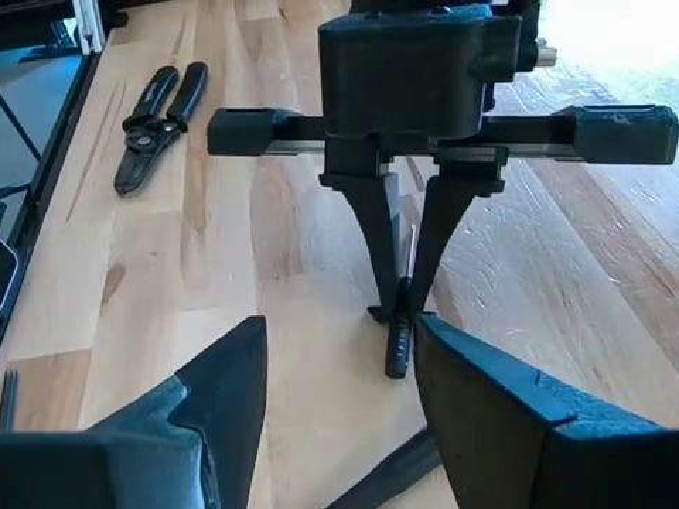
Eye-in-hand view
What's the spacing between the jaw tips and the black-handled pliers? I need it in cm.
28.9

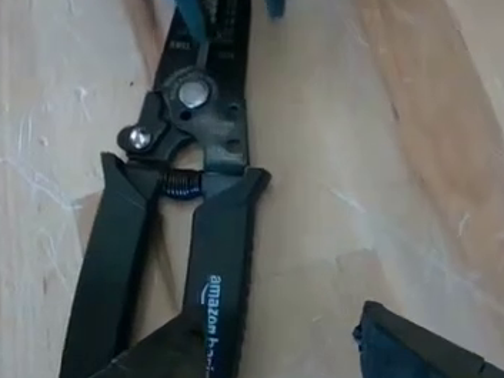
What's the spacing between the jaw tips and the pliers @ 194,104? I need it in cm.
7.5

